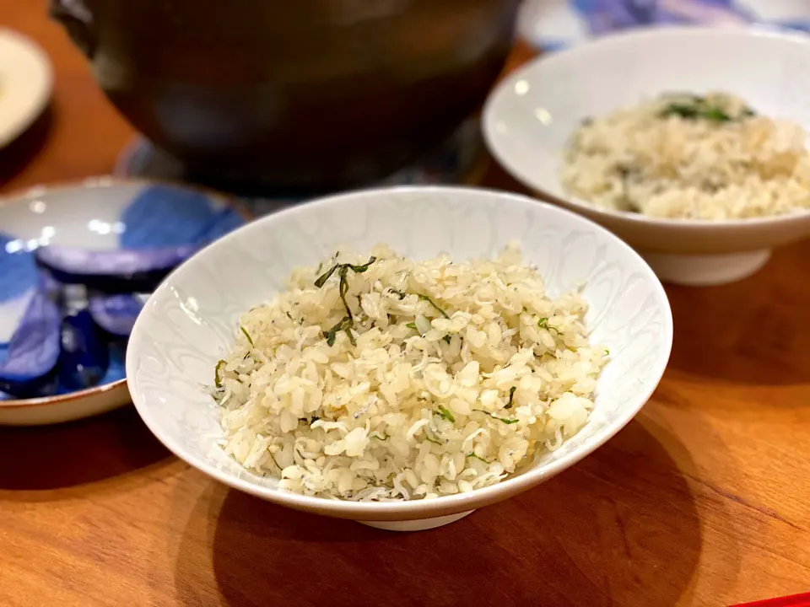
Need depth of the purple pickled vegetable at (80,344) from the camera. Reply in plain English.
From where the picture was taken, the purple pickled vegetable at (80,344) is about 0.394 m away.
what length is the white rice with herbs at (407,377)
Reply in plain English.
The overall length of the white rice with herbs at (407,377) works out to 0.110 m.
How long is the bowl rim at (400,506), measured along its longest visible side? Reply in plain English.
Measured end to end, the bowl rim at (400,506) is approximately 0.137 m.
